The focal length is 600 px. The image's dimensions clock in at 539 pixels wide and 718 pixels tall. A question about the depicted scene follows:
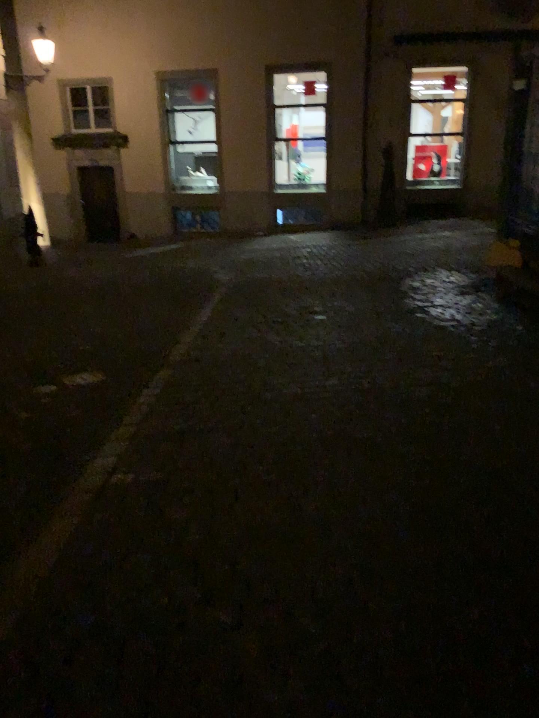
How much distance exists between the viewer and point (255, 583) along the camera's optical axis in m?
2.22

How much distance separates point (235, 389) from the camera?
4.40 metres

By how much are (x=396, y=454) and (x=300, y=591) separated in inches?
47.5

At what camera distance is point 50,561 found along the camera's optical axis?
8.05 ft

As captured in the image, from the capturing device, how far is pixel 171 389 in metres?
4.51

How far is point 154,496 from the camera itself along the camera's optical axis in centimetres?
294

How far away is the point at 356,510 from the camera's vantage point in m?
2.66

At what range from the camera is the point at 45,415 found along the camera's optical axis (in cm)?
406

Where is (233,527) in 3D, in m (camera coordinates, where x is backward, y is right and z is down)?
(-2.61, -0.15, 0.77)

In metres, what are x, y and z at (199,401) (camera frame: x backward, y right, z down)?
(-4.24, -0.49, 0.35)

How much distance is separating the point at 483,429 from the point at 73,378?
3111 millimetres

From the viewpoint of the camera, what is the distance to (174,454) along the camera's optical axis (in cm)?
341

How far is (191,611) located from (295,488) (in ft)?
3.15

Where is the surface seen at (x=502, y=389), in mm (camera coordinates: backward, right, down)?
(-3980, 1560, 258)

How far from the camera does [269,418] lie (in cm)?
383
